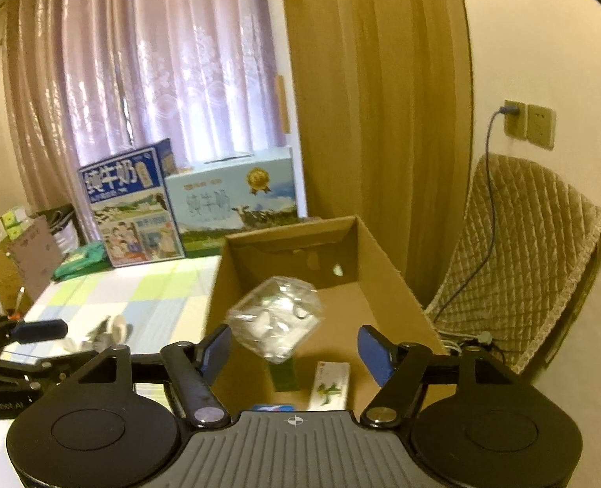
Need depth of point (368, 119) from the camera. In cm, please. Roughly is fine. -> 68 cm
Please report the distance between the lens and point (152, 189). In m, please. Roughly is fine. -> 0.58 m
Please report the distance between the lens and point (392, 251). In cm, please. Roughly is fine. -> 87 cm
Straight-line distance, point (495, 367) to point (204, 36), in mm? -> 1645 mm
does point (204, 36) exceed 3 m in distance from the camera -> No
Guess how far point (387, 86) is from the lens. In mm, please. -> 640 mm
